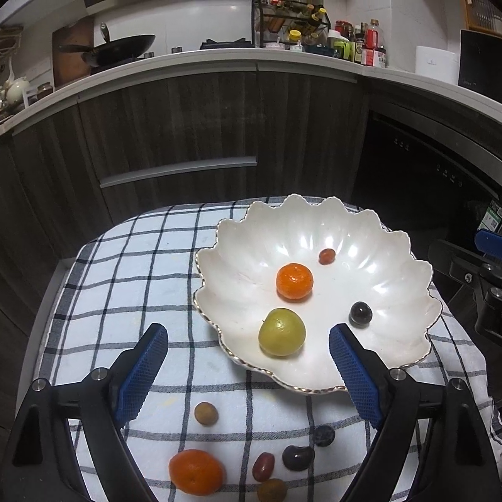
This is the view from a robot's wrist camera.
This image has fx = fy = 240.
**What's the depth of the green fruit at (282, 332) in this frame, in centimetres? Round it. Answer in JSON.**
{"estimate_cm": 21}

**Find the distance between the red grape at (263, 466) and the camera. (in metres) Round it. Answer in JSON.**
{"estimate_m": 0.15}

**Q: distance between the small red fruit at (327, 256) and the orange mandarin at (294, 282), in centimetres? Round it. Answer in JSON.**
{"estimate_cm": 9}

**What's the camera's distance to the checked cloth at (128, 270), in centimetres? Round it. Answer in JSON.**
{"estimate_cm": 33}

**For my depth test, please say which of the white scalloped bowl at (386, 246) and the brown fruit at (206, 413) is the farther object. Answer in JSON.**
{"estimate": "white scalloped bowl"}

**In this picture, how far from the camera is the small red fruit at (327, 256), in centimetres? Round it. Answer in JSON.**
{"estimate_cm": 32}

